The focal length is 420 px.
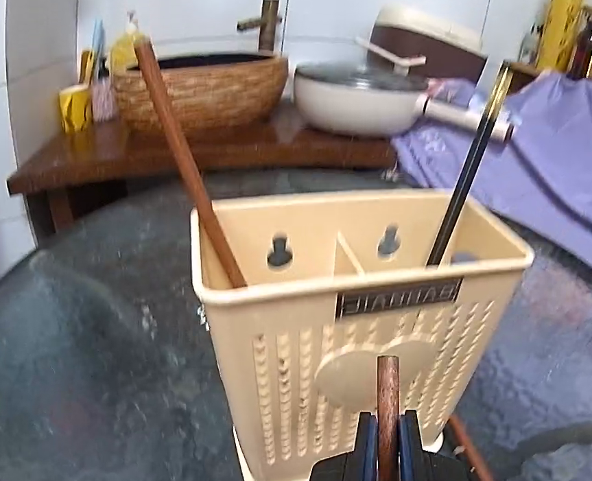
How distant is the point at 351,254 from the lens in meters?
0.210

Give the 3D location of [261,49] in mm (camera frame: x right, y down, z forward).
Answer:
(-111, -502, 1033)

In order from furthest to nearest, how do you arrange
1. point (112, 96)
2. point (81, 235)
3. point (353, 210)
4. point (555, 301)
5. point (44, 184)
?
point (112, 96) → point (44, 184) → point (81, 235) → point (555, 301) → point (353, 210)

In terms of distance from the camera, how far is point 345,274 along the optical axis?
21.3 cm

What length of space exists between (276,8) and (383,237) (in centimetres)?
97.0

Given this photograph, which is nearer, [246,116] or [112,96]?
[246,116]

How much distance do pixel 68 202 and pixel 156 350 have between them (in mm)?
596

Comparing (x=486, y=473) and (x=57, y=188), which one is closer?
(x=486, y=473)

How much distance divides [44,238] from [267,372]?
3.022 feet

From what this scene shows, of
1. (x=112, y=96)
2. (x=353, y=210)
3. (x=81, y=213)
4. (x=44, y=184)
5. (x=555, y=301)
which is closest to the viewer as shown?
(x=353, y=210)

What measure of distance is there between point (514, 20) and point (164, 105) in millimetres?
1359

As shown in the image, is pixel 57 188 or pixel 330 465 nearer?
pixel 330 465

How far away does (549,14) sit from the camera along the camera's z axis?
37.78 inches

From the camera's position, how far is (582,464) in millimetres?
221

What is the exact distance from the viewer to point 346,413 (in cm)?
19.0

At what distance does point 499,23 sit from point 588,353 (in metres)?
1.179

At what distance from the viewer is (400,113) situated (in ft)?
2.591

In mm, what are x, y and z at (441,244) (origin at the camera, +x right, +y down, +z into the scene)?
(76, 1, 214)

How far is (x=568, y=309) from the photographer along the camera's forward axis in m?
0.384

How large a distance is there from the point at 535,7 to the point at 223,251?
1415 millimetres

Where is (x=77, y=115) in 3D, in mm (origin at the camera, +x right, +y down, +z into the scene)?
(-564, -331, 935)

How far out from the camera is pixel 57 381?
29.5 centimetres

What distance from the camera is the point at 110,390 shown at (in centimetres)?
28.9
